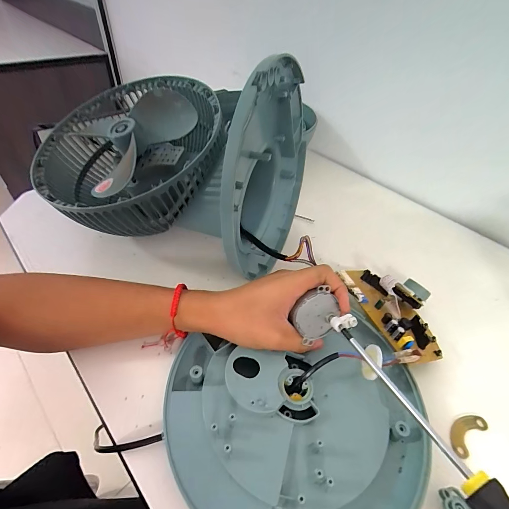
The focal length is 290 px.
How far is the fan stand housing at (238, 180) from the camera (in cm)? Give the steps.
Edges: (293, 56), (209, 234)
Physical size ≈ 26.1 cm
Size in pixels = √((293 − 209)² + (234 − 56)²) = 197 px
Depth = focal length × physical size ÷ size in pixels = 290 × 26.1 ÷ 197 = 38.4 cm
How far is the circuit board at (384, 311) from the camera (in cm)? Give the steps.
Edges: (363, 269), (436, 361)
Physical size ≈ 14.3 cm
Size in pixels = √((436 − 363)² + (361 − 269)²) = 117 px
Depth = focal length × physical size ÷ size in pixels = 290 × 14.3 ÷ 117 = 35.4 cm
